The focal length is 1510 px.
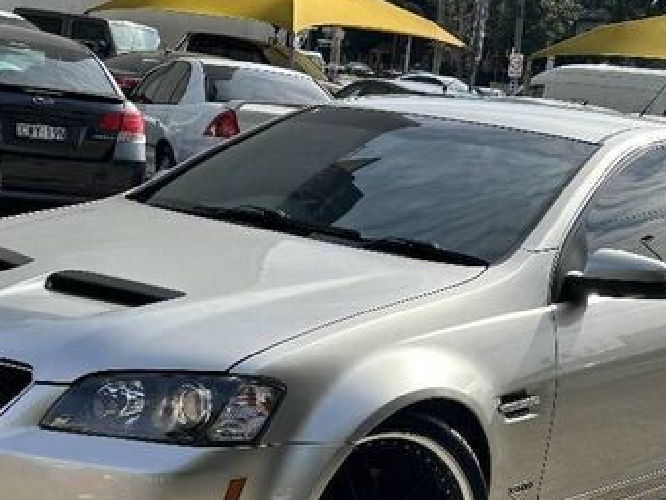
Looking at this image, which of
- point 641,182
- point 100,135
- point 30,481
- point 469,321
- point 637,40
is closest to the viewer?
point 30,481

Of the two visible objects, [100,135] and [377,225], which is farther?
[100,135]

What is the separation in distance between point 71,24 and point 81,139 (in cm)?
1503

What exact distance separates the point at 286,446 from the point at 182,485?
281 millimetres

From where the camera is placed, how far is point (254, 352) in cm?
372

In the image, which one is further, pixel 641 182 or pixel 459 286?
pixel 641 182

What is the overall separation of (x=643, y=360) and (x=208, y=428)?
1.75 metres

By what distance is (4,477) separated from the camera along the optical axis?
11.7 ft

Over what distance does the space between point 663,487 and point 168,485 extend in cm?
219

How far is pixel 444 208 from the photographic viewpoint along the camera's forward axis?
4.82m

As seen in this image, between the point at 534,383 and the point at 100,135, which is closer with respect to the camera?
the point at 534,383

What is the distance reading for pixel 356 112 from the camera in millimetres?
5586

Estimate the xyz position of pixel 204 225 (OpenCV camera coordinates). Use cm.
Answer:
(-41, -8, 482)

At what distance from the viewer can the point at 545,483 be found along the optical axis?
14.7ft

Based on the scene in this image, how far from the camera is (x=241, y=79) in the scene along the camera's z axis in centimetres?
1454

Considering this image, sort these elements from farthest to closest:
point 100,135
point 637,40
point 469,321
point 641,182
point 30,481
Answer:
point 637,40, point 100,135, point 641,182, point 469,321, point 30,481

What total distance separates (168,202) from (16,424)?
173 cm

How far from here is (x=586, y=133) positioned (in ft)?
17.2

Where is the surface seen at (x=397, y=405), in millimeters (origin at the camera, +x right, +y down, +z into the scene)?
(166, 399, 3881)

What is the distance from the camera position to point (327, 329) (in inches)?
153

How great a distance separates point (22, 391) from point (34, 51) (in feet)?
27.5

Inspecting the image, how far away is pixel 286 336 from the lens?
12.5 ft

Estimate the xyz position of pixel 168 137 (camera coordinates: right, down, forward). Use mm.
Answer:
(-1521, -1039, 14108)
